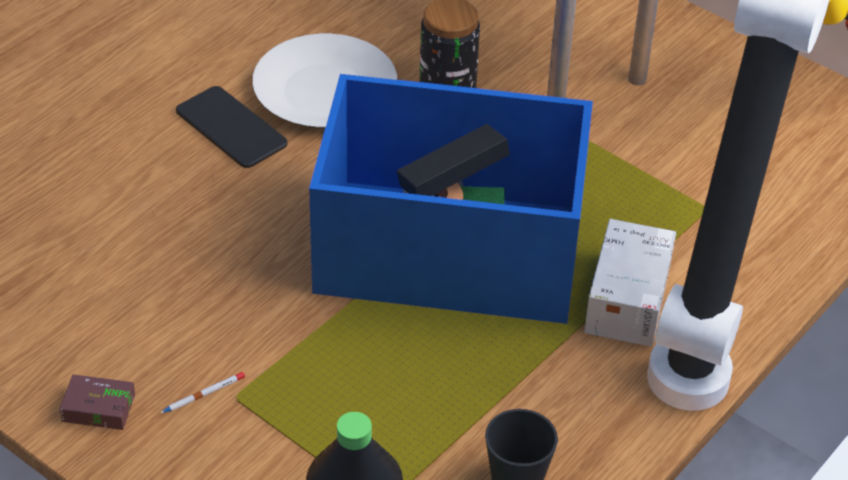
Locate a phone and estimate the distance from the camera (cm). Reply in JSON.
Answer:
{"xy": [231, 126], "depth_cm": 228.1}

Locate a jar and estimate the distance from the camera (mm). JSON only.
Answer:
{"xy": [449, 44], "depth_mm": 2249}

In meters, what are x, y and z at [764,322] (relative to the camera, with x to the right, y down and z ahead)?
(0.397, 0.096, 2.076)

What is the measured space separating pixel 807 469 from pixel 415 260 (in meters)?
1.10

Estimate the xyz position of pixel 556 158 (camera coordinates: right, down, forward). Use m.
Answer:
(0.159, -0.098, 2.140)

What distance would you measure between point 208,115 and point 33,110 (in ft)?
0.75

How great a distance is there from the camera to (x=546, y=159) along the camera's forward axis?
2.14 metres

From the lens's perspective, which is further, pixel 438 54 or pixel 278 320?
pixel 438 54

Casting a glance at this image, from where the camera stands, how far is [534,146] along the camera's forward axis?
2.13m

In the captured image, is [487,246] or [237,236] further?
[237,236]

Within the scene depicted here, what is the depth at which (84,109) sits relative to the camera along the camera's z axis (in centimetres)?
231.0

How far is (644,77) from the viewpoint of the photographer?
2.37m

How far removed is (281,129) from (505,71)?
319mm

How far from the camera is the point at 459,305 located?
2.06 metres

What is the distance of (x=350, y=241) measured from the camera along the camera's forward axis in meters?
2.02

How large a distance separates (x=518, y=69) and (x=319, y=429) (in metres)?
0.67

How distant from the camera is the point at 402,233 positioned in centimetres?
199.5

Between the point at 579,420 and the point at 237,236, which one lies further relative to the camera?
the point at 237,236

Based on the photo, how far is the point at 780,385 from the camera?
283.2cm
